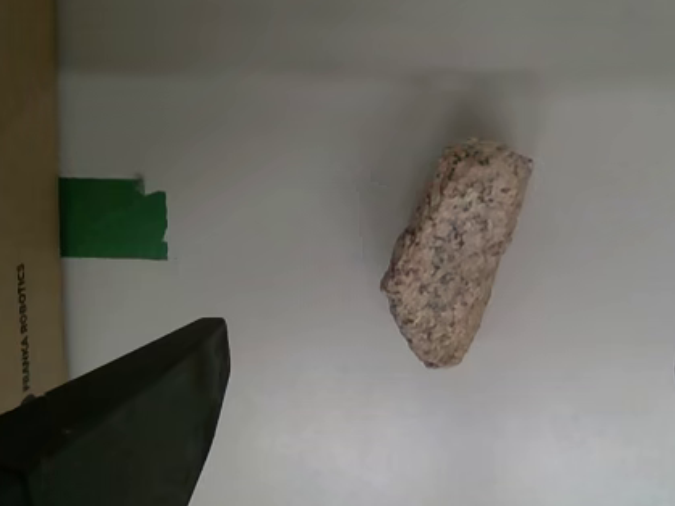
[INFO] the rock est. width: 27 mm.
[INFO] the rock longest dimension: 60 mm.
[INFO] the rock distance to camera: 165 mm.
